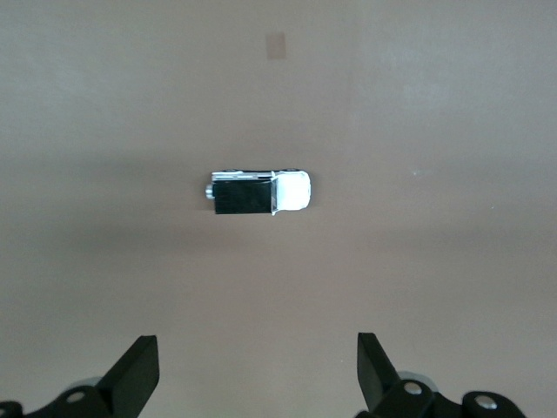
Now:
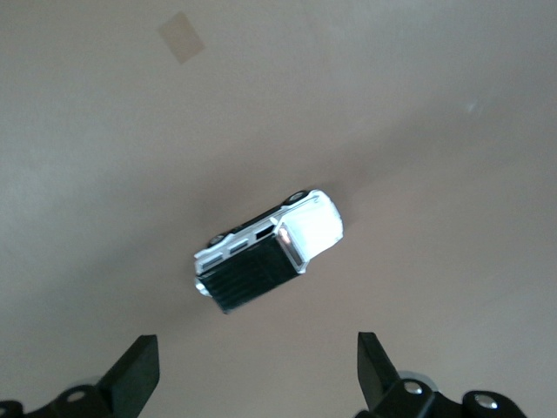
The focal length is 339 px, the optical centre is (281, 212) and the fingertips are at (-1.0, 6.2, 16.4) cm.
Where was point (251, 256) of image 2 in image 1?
[250, 185]
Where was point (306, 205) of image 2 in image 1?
[295, 175]
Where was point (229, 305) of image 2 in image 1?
[221, 209]
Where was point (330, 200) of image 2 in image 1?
[309, 182]
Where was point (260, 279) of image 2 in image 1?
[249, 202]
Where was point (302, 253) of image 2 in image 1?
[278, 203]
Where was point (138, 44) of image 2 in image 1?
[250, 36]
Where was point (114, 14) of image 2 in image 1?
[246, 13]
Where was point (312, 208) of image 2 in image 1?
[298, 179]
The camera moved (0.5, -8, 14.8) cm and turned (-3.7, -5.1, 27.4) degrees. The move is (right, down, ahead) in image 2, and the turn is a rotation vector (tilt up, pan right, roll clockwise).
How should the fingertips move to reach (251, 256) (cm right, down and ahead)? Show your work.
In image 1: (250, 185)
Lens distortion: small
With the camera's turn undone = (250, 185) rotated by (3.7, 5.1, -27.4) degrees = (265, 174)
Shift in y = 174 − 256 = -82 px
Pixels from centre = 174 − 212 = -38 px
Depth = (focal length × move down − pixels from centre × move ahead) ÷ shift = (339 × (-8) − (-38) × 14.8) ÷ (-82) = (-2712 − (-562.4)) ÷ (-82) = -2149.6 ÷ (-82) = 26.2 cm
Right of the camera = (x − centre x) × depth ÷ focal length = (251 − 281) × 26.2 ÷ 339 = -2.3 cm
Down from the camera = (y − centre y) × depth ÷ focal length = (256 − 212) × 26.2 ÷ 339 = 3.4 cm
From the fingertips = (right, down, depth) − fingertips = (-2.3, 3.4, 26.2) − (-1.0, 6.2, 16.4) = (-1.3, -2.8, 9.8) cm
If I closed now, would that point be between the fingertips? no
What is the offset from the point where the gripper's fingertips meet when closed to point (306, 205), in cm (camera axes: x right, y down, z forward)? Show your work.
In image 1: (295, 175)
Lens distortion: small
With the camera's turn undone = (295, 175) rotated by (3.7, 5.1, -27.4) degrees = (300, 144)
Shift in y = 144 − 205 = -61 px
Pixels from centre = 144 − 212 = -68 px
Depth = (focal length × move down − pixels from centre × move ahead) ÷ shift = (339 × (-8) − (-68) × 14.8) ÷ (-61) = (-2712 − (-1006.4)) ÷ (-61) = -1705.6 ÷ (-61) = 28.0 cm
Right of the camera = (x − centre x) × depth ÷ focal length = (306 − 281) × 28.0 ÷ 339 = 2.1 cm
Down from the camera = (y − centre y) × depth ÷ focal length = (205 − 212) × 28.0 ÷ 339 = -0.6 cm
From the fingertips = (right, down, depth) − fingertips = (2.1, -0.6, 28.0) − (-1.0, 6.2, 16.4) = (3.1, -6.8, 11.6) cm
If I closed now, would that point be between the fingertips? no
